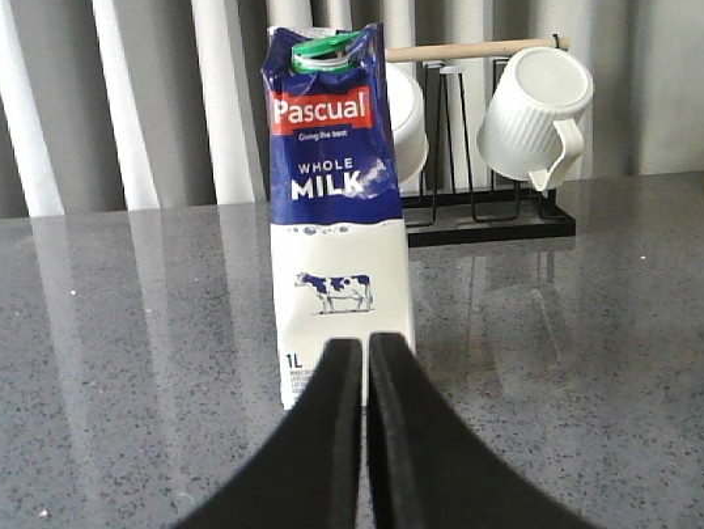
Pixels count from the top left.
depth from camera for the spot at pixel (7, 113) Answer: The z-distance from the camera to the spot at pixel (7, 113) is 0.75 m.
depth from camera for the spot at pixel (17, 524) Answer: The z-distance from the camera to the spot at pixel (17, 524) is 0.31 m.
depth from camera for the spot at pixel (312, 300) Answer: The z-distance from the camera to the spot at pixel (312, 300) is 0.32 m.
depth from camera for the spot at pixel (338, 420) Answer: The z-distance from the camera to the spot at pixel (338, 420) is 0.09 m.
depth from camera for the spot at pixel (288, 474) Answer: The z-distance from the camera to the spot at pixel (288, 474) is 0.07 m.
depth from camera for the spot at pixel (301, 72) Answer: The z-distance from the camera to the spot at pixel (301, 72) is 0.30 m.
